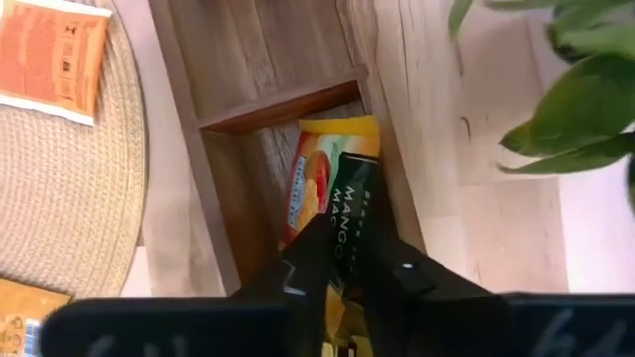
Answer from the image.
jaw alignment to the orange-red packet at (52, 30): Left by 15.8 centimetres; up by 7.0 centimetres.
the yellow tea packet at (27, 301) height off gripper centerline, wrist view: Down by 8.6 centimetres.
end effector to the yellow tea packet at (27, 301) axial: 6.1 centimetres.
gripper lateral delta to the yellow tea packet at (27, 301): Left by 18.8 centimetres.
